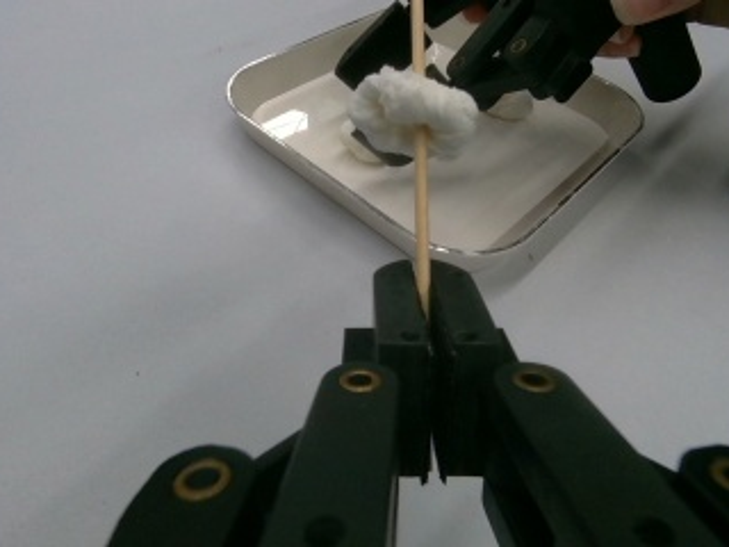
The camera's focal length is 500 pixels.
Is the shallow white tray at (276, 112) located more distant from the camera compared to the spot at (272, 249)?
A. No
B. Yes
B.
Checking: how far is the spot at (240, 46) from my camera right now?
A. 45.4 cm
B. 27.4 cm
B.
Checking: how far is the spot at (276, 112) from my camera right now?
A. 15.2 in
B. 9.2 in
B.
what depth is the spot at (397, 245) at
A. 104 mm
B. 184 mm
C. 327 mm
B.
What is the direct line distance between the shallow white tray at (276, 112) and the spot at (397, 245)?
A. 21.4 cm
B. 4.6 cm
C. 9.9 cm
C.
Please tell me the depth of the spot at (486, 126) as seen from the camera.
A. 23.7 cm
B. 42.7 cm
A.
